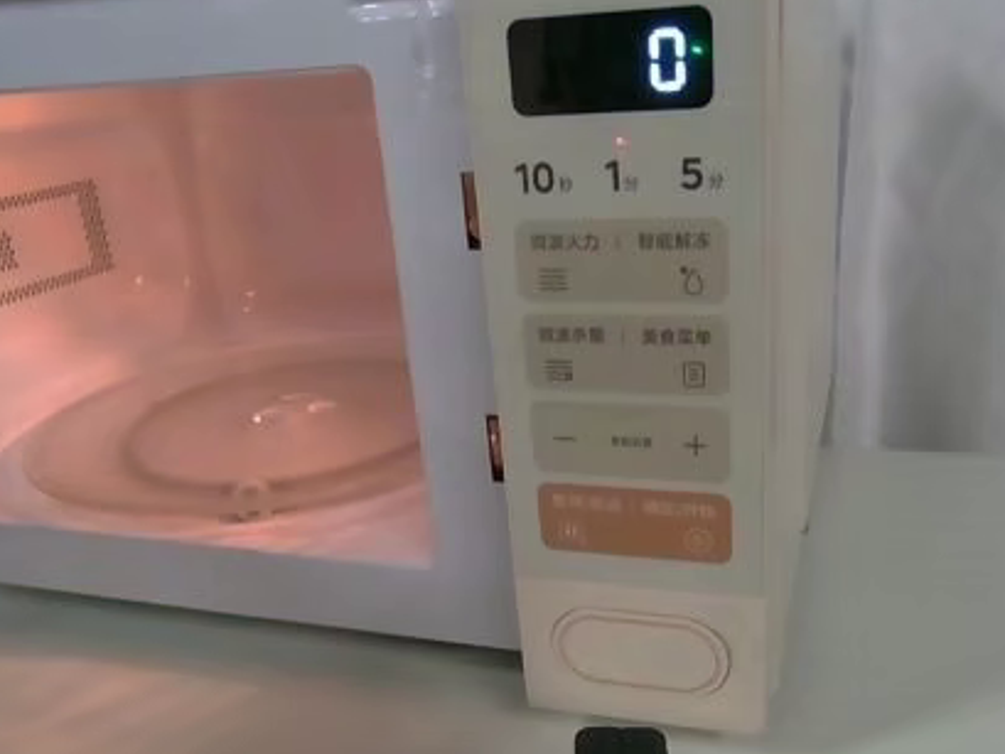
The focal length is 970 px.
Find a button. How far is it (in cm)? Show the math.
Position in the image: (640, 652)
Edge pixels: (555, 641), (730, 661)
Apparent size = √((730 − 555)² + (661 − 641)²) = 176 px
Actual size ≈ 5.7 cm
Distance from the camera = focal length × actual size ÷ apparent size = 970 × 5.7 ÷ 176 = 31.4 cm
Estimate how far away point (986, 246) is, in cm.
55.8
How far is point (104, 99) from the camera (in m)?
0.553
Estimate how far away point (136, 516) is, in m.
0.408
